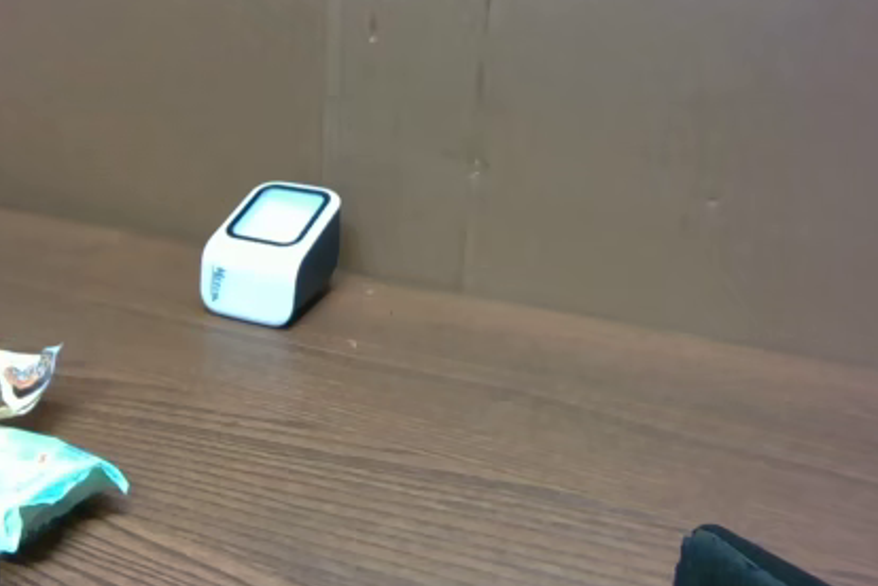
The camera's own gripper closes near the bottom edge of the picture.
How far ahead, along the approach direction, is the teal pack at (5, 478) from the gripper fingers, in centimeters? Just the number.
20.4
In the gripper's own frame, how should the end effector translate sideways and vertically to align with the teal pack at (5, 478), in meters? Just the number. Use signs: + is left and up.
[0.175, -0.151]
